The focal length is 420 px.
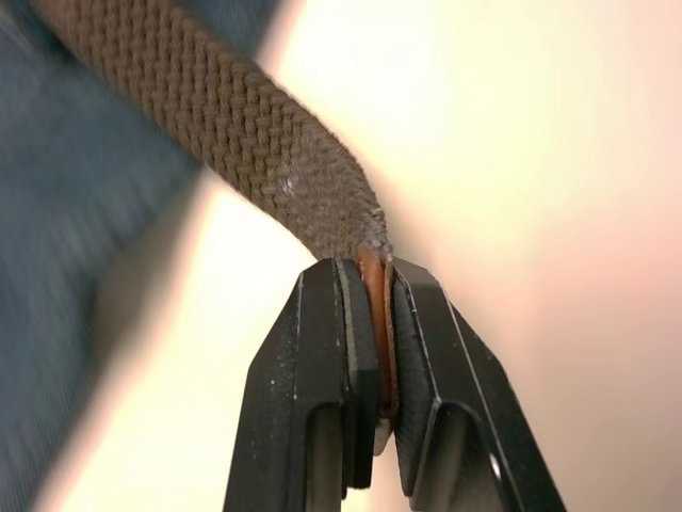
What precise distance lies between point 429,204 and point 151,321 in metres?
0.091

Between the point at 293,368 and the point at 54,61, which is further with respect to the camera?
the point at 54,61

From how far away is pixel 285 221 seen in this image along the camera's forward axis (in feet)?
0.417

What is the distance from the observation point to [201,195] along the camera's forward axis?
13.4 cm

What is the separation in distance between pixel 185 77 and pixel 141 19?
0.024m

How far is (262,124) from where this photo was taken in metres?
0.126

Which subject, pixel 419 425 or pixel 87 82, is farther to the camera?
pixel 87 82

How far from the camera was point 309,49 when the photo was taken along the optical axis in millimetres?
129

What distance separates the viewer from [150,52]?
0.128 m

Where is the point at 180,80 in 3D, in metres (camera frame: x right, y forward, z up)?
(-0.049, 0.128, 0.054)

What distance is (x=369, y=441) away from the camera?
0.204ft

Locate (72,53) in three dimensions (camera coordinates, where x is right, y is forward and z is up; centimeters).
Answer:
(-9.0, 14.0, 6.8)

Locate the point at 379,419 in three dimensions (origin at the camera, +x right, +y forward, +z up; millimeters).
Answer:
(7, 69, -27)

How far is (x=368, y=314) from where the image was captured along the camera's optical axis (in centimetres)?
6.8

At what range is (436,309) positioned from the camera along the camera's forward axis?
69 millimetres

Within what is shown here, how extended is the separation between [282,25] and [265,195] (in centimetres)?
5.5

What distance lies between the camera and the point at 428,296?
7.1 centimetres

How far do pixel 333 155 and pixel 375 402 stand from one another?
0.257 feet

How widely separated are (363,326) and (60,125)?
134 mm

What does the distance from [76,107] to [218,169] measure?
5.8cm

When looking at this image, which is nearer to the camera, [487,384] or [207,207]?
[487,384]
